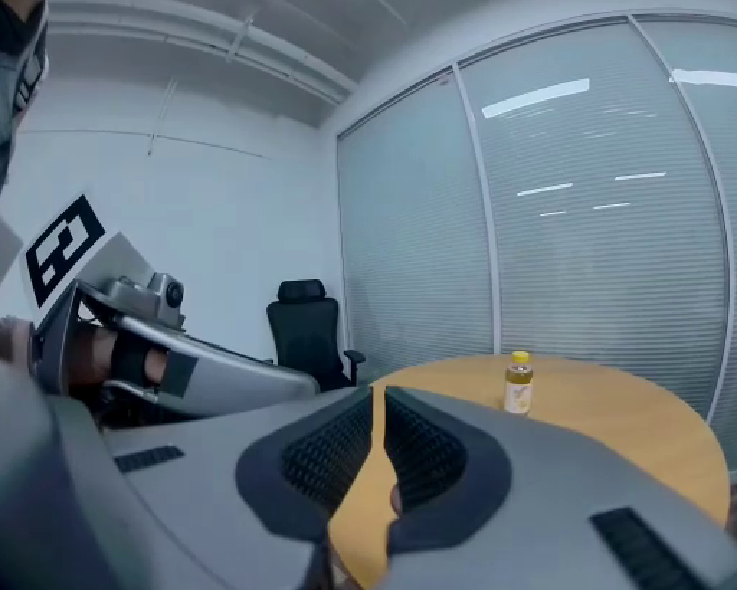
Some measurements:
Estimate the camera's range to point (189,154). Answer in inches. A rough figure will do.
41 inches
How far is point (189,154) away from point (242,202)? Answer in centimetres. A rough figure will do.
50 centimetres
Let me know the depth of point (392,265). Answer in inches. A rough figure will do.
52 inches
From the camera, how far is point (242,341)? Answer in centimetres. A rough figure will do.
135 centimetres
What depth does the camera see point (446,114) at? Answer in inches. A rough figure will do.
37 inches
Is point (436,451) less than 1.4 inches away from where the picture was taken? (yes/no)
no
